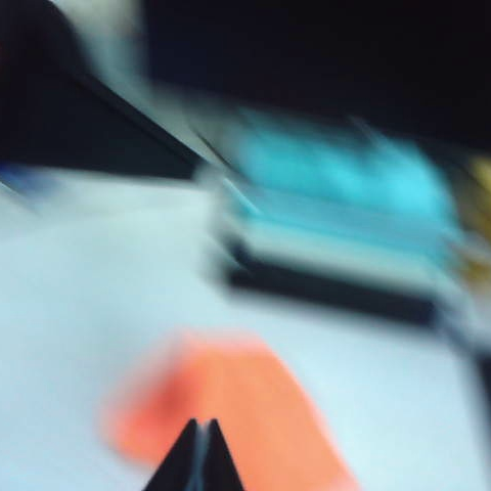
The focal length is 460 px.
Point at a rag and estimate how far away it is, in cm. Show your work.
Pixel: (239, 399)
Edges: (120, 403), (325, 422)
Size in the image = sqrt((325 - 120)**2 + (422 - 403)**2) = 206 px
Real size ~ 21.4 cm
Distance from the camera = focal length * real size / size in the image = 460 * 21.4 / 206 = 47.8 cm
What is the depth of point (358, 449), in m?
0.477
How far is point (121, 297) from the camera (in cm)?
56.7
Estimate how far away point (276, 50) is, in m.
0.460
